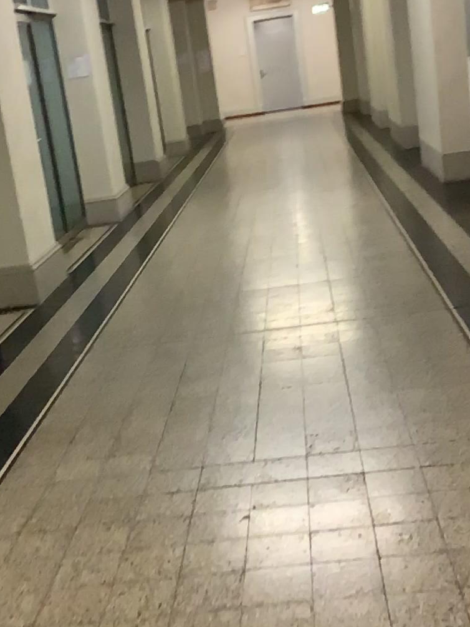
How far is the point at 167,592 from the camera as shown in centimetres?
294

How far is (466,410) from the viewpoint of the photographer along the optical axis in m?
3.98

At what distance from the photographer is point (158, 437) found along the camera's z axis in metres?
4.15

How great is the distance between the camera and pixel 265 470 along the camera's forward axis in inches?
145

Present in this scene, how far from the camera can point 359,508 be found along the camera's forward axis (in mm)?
3296

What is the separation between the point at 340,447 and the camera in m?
3.80

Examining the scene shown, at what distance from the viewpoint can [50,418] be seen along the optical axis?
456 cm

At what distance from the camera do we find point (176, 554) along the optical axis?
3.16 m

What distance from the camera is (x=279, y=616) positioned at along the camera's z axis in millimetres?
2748
